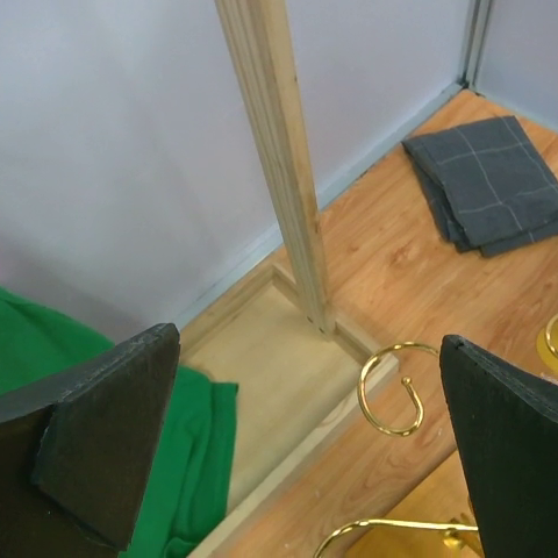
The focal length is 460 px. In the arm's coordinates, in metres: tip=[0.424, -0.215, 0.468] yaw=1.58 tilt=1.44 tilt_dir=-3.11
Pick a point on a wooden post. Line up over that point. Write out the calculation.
Wooden post: at (256, 23)
Spot straight below the gripper: (368, 504)
Gap right in the image: about -0.030 m
Gap up in the image: about 0.183 m
Image right, in the arm's axes = (cos(yaw), sin(yaw)) = (cos(1.58), sin(1.58)) = (-0.009, 1.000)
Image up, in the arm's axes = (-sin(yaw), cos(yaw)) = (-1.000, -0.009)
Move = gap right * image right + gap up * image up = -0.030 * (-0.009, 1.000) + 0.183 * (-1.000, -0.009) = (-0.183, -0.032) m
Goal = tip + move = (0.424, -0.215) + (-0.183, -0.032) = (0.241, -0.247) m
Distance to move = sqrt((-0.183)^2 + (-0.032)^2) = 0.186 m
Lined up already (within 0.02 m)? 0.186 >= 0.02, so no
